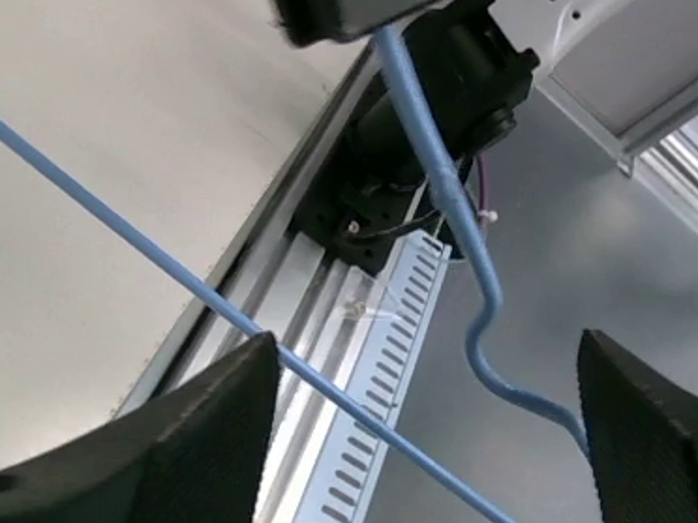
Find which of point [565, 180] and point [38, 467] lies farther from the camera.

point [565, 180]

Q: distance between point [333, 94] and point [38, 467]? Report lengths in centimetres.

about 51.1 centimetres

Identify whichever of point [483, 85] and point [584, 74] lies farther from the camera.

point [584, 74]

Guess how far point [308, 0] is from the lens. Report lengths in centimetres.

about 9.5 centimetres

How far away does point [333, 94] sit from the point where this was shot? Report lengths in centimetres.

about 57.4 centimetres

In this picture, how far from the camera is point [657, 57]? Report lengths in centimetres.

about 72.0 centimetres

